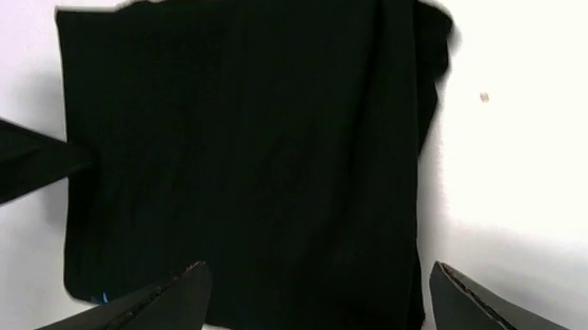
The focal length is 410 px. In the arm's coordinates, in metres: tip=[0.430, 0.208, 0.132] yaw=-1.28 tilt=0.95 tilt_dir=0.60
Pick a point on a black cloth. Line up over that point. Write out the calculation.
Black cloth: at (254, 121)
Going straight down, the gripper lands at: (395, 255)
Gap right in the image ≈ -0.098 m
Gap up in the image ≈ 0.088 m
Image right, in the arm's axes = (cos(yaw), sin(yaw)) = (cos(-1.28), sin(-1.28)) = (0.287, -0.958)
Image up, in the arm's axes = (-sin(yaw), cos(yaw)) = (0.958, 0.287)
Move = gap right × image right + gap up × image up = -0.098 × (0.287, -0.958) + 0.088 × (0.958, 0.287) = (0.056, 0.119) m
Target = tip + move = (0.430, 0.208) + (0.056, 0.119) = (0.486, 0.327) m
Length of the move = √(0.056² + 0.119²) = 0.132 m
Lined up to begin with (within 0.02 m)? 0.132 ≥ 0.02, so no
